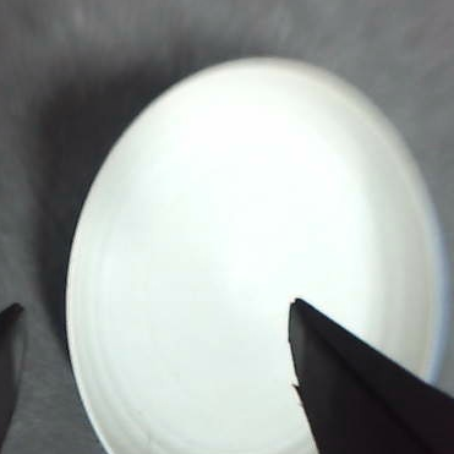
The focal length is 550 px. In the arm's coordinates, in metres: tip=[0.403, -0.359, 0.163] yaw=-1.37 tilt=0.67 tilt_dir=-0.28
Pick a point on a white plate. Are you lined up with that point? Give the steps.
White plate: at (261, 189)
Going straight down, the gripper lands at: (70, 314)
Gap right in the picture ≈ 0.099 m
Gap up in the picture ≈ 0.062 m
Picture right, in the arm's axes = (cos(yaw), sin(yaw)) = (cos(-1.37), sin(-1.37)) = (0.199, -0.980)
Picture up, in the arm's axes = (-sin(yaw), cos(yaw)) = (0.980, 0.199)
Move = gap right × picture right + gap up × picture up = 0.099 × (0.199, -0.980) + 0.062 × (0.980, 0.199) = (0.080, -0.085) m
Goal = tip + move = (0.403, -0.359) + (0.080, -0.085) = (0.483, -0.444) m
Distance to move = √(0.080² + (-0.085)²) = 0.117 m
Lined up (within 0.02 m)? 0.117 ≥ 0.02, so no
